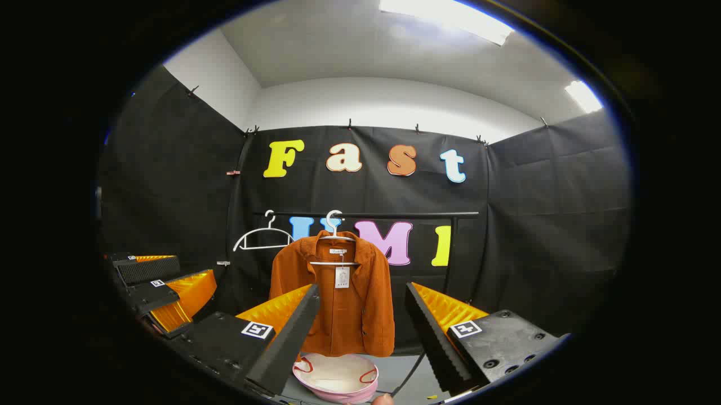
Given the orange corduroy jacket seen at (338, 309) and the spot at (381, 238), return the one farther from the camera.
The spot at (381, 238).
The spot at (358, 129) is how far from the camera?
1.197 m.
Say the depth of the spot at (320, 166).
1.124 m.
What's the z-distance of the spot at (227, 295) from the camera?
0.852 m.
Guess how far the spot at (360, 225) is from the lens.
1.052 m.
